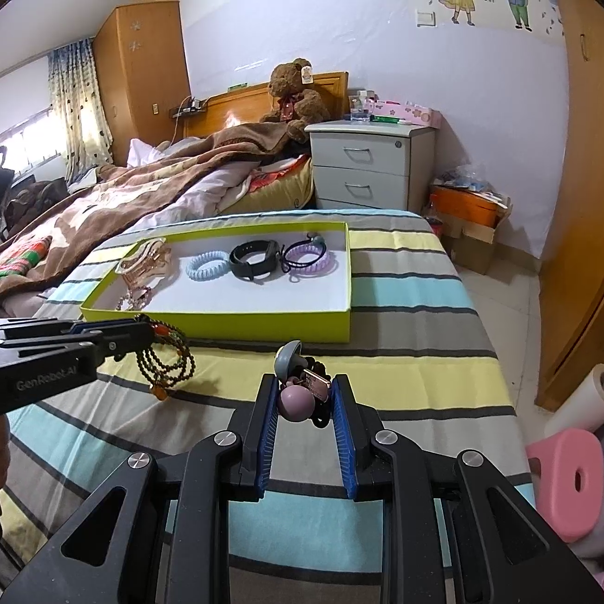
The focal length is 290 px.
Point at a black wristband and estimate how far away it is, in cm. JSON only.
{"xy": [243, 269], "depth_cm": 28.4}
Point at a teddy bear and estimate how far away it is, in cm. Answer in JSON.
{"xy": [300, 103], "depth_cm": 96.3}
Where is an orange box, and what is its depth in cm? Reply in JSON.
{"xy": [468, 206], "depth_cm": 95.0}
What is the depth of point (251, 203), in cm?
91.5
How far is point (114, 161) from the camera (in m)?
2.01
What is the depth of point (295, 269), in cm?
29.7
